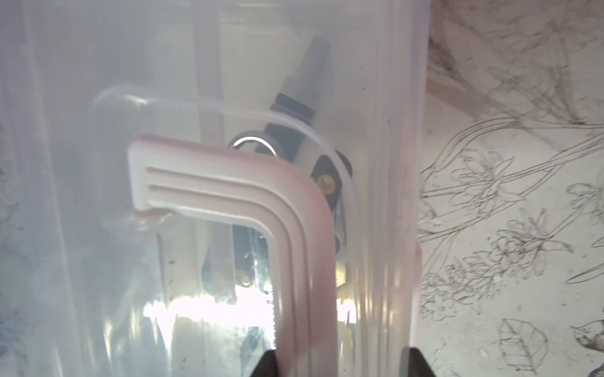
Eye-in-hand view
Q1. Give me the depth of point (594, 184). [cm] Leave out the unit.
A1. 18.0

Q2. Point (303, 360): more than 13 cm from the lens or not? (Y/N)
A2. N

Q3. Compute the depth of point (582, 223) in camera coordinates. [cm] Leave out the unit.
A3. 18.5

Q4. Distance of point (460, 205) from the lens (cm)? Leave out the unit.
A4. 19.4

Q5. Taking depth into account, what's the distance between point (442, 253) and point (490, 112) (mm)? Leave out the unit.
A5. 93

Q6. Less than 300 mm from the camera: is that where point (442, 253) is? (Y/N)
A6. Y

